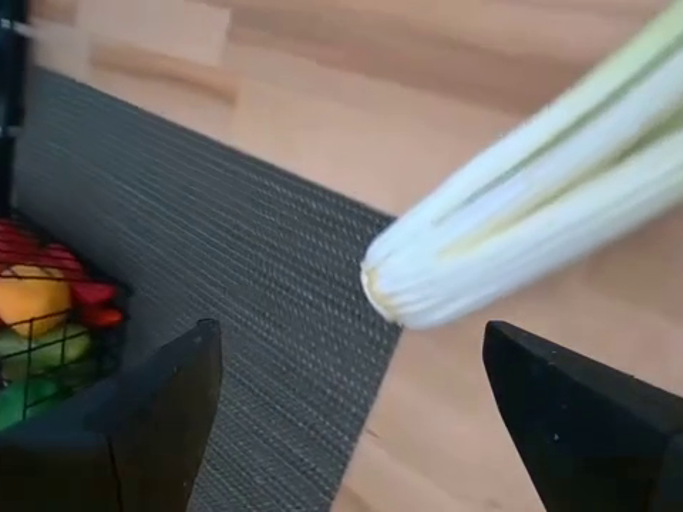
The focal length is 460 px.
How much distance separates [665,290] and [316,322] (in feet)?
0.610

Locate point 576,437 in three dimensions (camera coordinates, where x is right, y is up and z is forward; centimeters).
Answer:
(3.8, -3.0, 7.7)

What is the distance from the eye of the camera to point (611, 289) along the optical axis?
0.214 metres

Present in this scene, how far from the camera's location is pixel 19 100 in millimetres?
487

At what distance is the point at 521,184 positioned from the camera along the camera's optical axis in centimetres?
19.9

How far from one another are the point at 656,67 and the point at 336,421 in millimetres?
247

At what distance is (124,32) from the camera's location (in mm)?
387

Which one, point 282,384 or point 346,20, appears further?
point 282,384

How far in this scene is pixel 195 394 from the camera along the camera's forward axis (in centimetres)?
8.4

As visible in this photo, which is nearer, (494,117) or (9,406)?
(494,117)

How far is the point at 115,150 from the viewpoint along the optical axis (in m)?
0.406

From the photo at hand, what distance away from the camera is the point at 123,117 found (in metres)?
0.397

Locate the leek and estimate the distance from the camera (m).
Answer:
[576,214], 0.190 m

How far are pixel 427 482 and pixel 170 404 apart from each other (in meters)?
0.237

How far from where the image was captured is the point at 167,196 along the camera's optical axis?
0.373 meters

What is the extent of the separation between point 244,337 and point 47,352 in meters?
0.172

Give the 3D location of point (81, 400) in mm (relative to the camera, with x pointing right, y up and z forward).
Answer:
(-38, -21, 65)

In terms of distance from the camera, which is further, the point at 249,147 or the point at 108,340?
the point at 108,340
